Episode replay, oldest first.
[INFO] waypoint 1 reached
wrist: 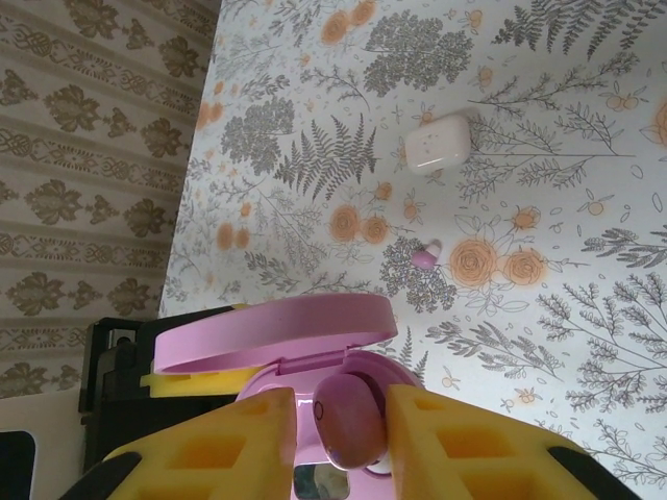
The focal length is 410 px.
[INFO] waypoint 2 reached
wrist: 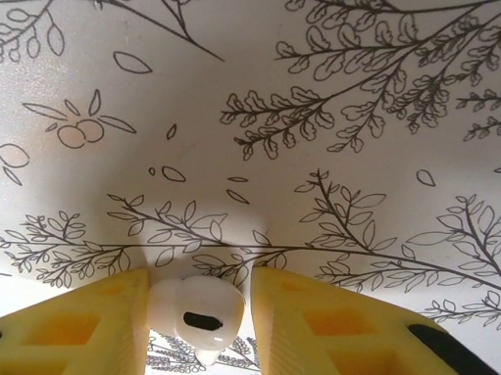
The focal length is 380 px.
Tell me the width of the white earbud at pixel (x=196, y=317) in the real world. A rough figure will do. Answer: Roughly 2 centimetres.
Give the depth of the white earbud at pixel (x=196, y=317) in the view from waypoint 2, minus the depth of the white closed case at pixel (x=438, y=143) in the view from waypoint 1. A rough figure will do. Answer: -27 centimetres.
